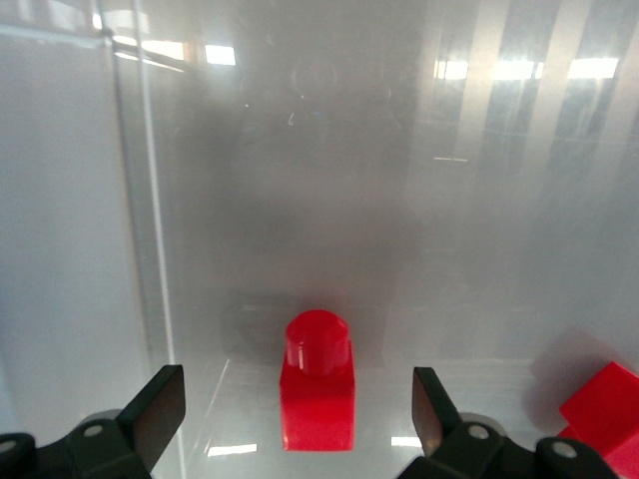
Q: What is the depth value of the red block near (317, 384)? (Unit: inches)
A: around 6.2 inches
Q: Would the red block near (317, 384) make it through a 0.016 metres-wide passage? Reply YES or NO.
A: NO
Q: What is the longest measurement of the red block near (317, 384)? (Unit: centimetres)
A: around 5.9 centimetres
